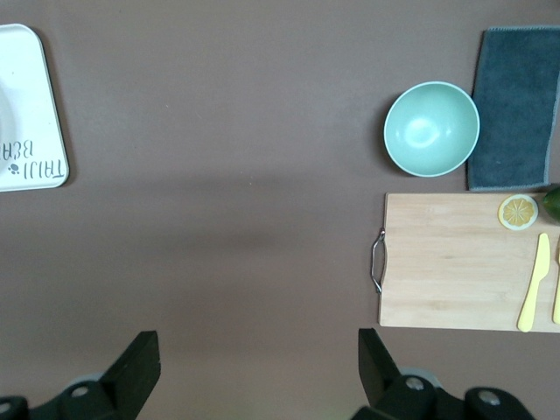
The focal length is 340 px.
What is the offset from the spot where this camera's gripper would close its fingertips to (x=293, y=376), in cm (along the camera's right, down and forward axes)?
(3.3, 25.5, 47.7)

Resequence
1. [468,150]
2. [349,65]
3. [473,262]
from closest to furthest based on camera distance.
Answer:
[468,150] < [349,65] < [473,262]

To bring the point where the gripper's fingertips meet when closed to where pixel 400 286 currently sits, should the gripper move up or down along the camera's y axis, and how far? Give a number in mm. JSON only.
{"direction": "down", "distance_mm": 69}

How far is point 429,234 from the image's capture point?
55.4cm

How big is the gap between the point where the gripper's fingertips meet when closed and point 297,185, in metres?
0.42

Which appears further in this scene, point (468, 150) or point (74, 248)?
point (74, 248)

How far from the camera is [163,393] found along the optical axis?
26.52 inches

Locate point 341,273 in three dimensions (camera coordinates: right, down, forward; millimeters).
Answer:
(104, 108, 592)

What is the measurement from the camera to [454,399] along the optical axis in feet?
0.34

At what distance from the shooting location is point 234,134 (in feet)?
1.83

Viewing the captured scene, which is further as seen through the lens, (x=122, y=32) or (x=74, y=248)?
(x=74, y=248)

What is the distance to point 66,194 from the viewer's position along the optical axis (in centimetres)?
60.6

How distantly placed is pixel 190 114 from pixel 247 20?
0.560 feet

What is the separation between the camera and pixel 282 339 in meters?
0.63

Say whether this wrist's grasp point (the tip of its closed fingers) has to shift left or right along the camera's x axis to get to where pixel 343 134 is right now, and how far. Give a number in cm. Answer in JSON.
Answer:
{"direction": "right", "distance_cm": 11.0}

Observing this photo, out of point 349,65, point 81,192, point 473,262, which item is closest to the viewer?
point 349,65

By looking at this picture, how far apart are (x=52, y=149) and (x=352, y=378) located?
0.68m

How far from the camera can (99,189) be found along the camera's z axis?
23.56 inches

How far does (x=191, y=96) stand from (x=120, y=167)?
0.581ft

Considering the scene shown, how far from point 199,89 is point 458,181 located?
44.6cm

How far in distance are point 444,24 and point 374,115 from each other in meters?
0.16

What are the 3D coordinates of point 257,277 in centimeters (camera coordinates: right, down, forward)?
(-4.3, 11.9, 60.7)

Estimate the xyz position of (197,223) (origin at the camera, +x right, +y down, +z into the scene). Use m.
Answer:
(-0.149, 0.021, 0.596)

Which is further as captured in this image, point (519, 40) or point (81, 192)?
point (81, 192)

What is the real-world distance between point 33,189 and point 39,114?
0.445ft

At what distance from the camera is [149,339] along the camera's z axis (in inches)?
5.44

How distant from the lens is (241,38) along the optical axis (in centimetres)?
52.7
